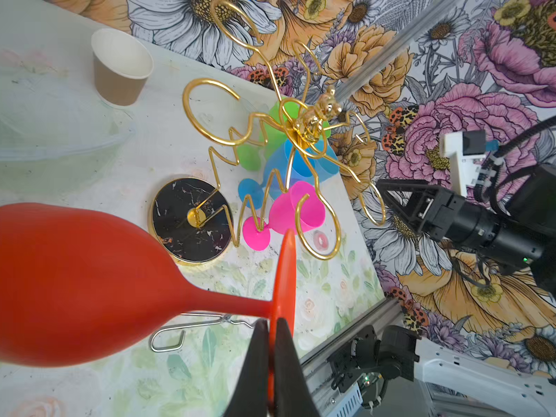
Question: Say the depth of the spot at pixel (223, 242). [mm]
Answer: About 446 mm

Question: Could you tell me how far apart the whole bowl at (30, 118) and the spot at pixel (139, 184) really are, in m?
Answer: About 0.165 m

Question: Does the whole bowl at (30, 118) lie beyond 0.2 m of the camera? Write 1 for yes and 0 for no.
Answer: 1

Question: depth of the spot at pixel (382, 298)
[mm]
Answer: About 769 mm

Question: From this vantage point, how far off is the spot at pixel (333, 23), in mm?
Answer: About 648 mm

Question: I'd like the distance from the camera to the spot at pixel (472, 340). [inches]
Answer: About 27.3 in

